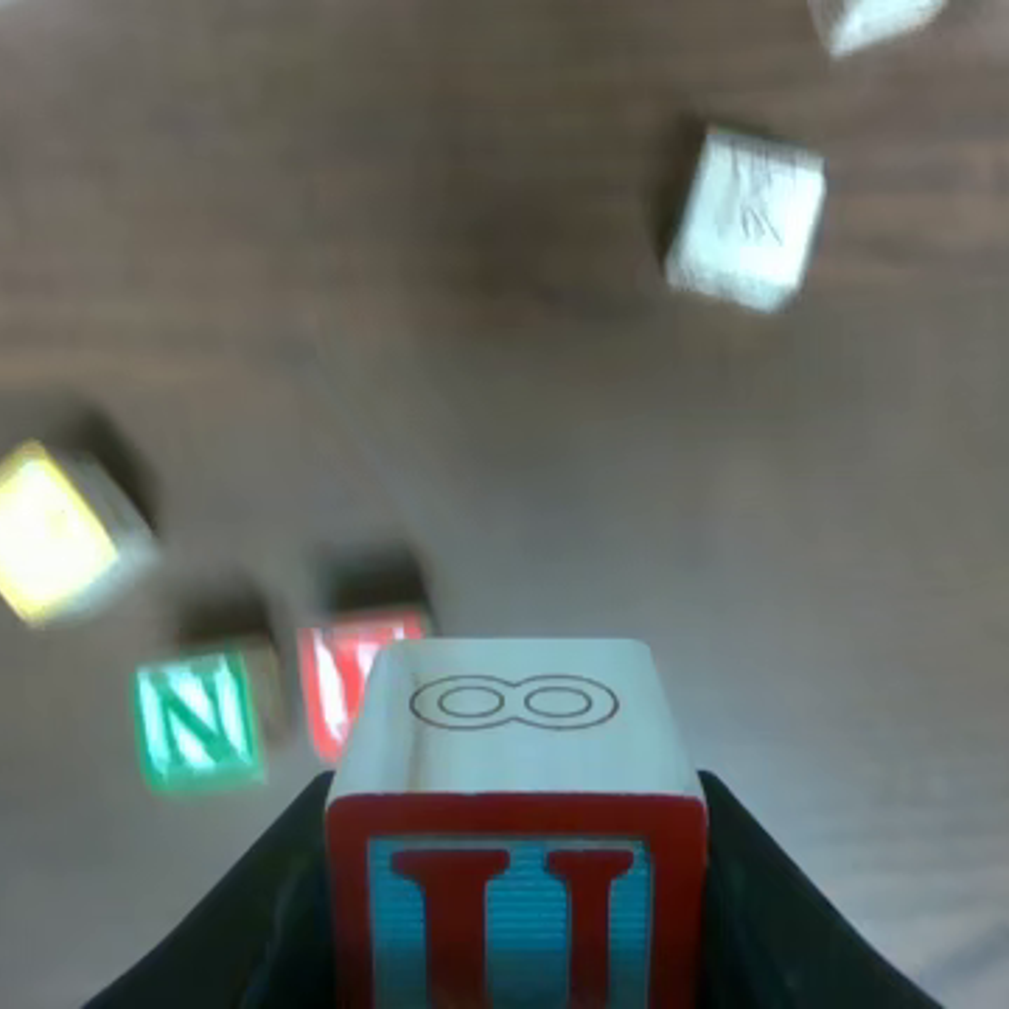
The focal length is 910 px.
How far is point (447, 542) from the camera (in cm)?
25.3
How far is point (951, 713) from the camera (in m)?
0.248
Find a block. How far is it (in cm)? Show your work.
Location: (514, 802)
Endpoints: (326, 824), (704, 824)
Size in pixels = 704 - 326 = 378 px
True size ~ 3.0 cm
Distance = focal length * true size / size in pixels = 910 * 3.0 / 378 = 7.2 cm
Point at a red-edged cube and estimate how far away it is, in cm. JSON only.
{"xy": [340, 646], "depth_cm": 22.2}
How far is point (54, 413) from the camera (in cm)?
25.6
